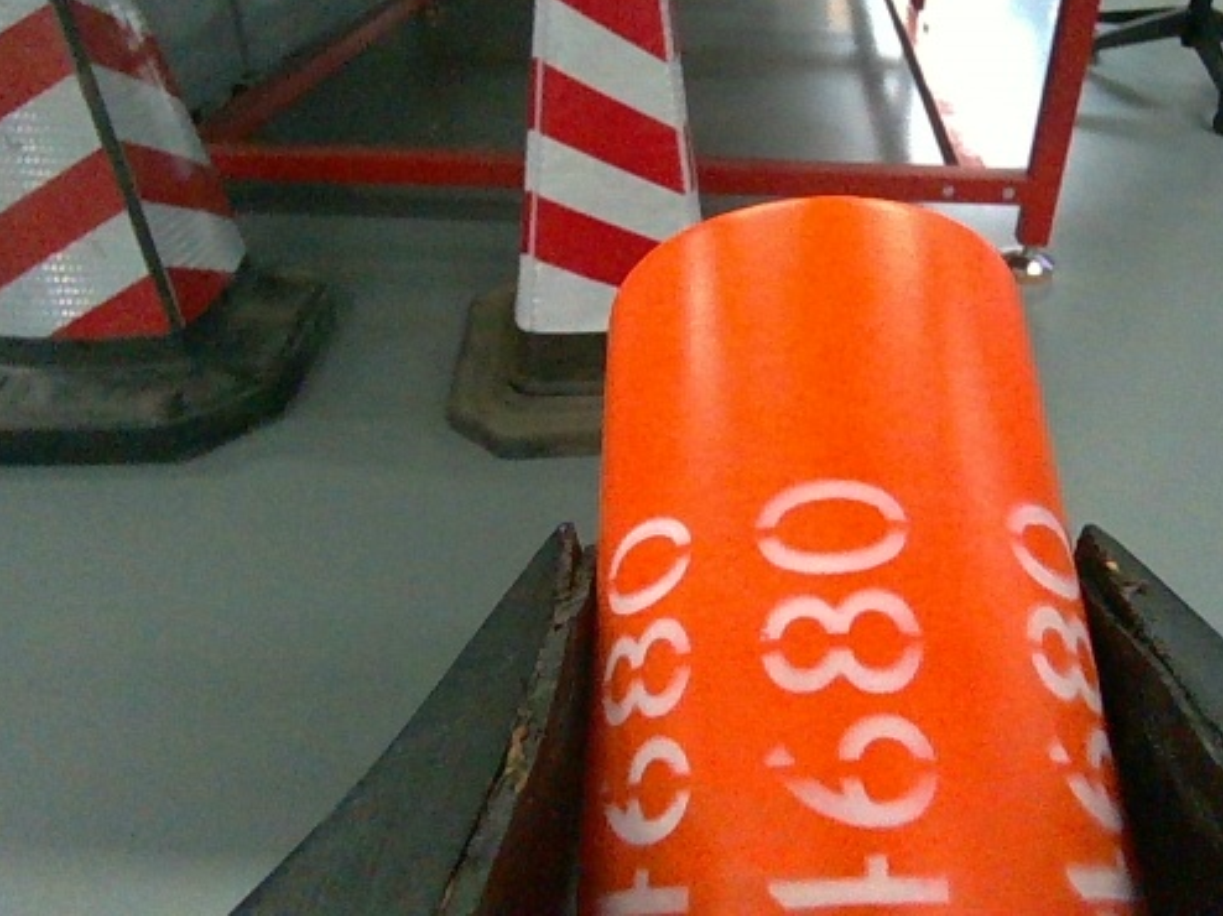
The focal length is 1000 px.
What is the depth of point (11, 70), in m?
0.899
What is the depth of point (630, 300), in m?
0.101
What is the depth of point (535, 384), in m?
1.066
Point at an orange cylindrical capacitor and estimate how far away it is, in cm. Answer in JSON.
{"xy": [838, 592], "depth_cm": 7.1}
